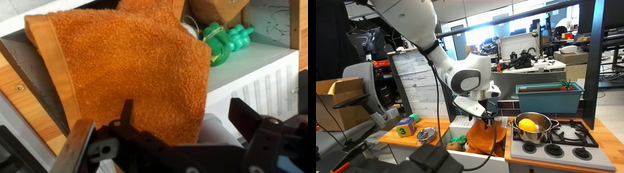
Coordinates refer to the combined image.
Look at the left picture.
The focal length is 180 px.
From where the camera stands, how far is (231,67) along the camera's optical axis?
0.254 m

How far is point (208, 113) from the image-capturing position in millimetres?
232

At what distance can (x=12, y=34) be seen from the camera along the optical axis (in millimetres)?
165

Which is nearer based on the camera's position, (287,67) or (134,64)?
(134,64)

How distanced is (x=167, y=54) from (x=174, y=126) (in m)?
0.066

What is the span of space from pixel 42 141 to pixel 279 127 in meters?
0.215

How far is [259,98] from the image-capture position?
0.247 meters

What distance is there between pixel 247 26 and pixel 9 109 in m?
0.344

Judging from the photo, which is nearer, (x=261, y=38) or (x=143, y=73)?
(x=143, y=73)

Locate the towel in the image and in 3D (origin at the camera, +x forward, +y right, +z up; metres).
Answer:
(135, 62), at (0.161, -0.017, 0.022)

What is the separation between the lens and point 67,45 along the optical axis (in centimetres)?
14.6

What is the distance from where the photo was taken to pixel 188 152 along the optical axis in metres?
0.090

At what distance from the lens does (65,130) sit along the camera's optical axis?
0.662ft

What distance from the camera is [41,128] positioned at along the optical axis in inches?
7.31

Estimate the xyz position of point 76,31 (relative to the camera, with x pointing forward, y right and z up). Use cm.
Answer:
(14.5, -6.3, 4.5)

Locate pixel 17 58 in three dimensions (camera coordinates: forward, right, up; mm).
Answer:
(172, -133, 27)

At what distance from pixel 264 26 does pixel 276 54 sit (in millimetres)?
55

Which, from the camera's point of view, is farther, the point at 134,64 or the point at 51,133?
the point at 51,133
